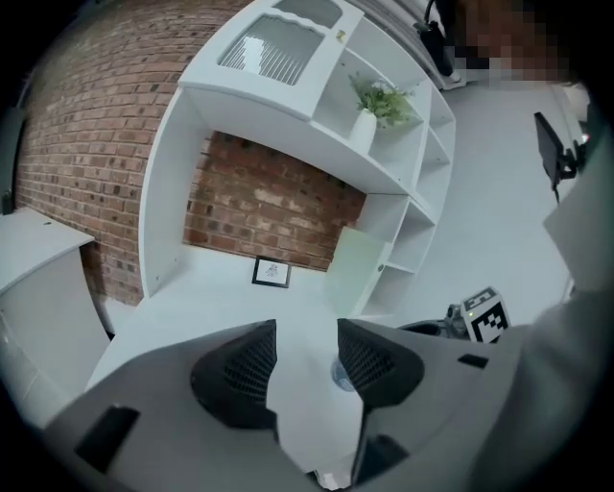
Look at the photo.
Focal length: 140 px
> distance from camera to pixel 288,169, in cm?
I'd say 56.7cm.
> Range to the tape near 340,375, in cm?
Its depth is about 25.6cm.
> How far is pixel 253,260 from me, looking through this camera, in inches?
That's 22.2in.
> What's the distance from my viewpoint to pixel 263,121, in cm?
It's about 29.0cm away.
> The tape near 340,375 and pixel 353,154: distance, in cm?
Just about 53.9cm.
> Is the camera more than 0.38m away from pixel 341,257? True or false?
true
